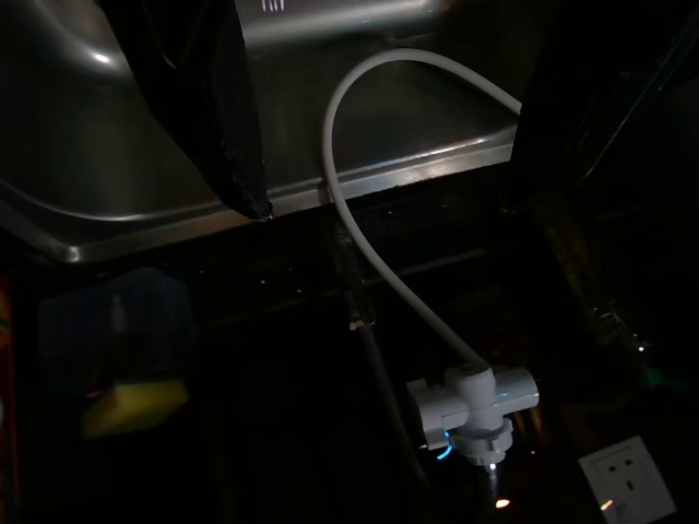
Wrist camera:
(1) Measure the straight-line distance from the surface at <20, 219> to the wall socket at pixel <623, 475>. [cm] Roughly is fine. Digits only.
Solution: 65
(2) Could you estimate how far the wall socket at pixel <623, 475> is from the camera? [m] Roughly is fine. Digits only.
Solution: 0.49
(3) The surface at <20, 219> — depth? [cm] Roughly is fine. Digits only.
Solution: 35
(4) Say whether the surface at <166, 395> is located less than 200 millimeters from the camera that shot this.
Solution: no
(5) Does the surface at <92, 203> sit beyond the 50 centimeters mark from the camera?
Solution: no
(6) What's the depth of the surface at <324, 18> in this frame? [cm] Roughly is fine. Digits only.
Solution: 48
